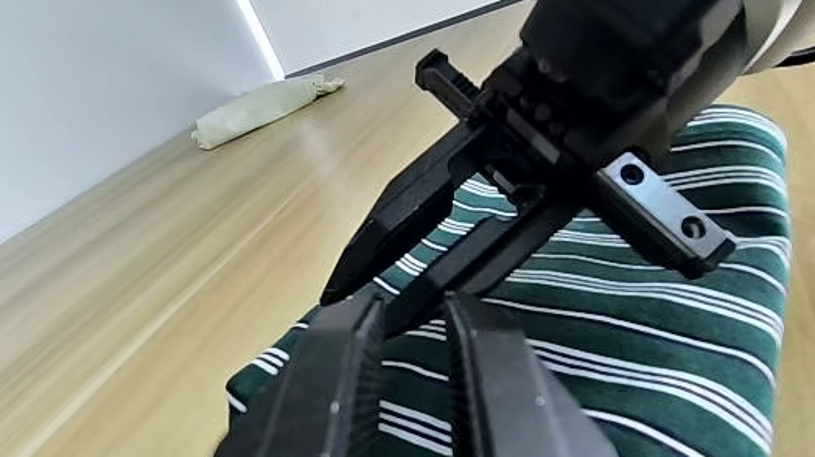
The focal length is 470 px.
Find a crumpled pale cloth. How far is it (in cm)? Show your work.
Pixel: (265, 106)
Endpoints: (192, 137), (324, 79)
Apparent size = √((324 - 192)² + (137 - 79)²) = 144 px
True size ≈ 19.7 cm
Distance from the camera = focal length · true size / apparent size = 470 · 19.7 / 144 = 64.3 cm
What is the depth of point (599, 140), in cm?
14.5
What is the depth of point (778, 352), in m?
0.144
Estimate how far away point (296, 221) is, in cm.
35.1
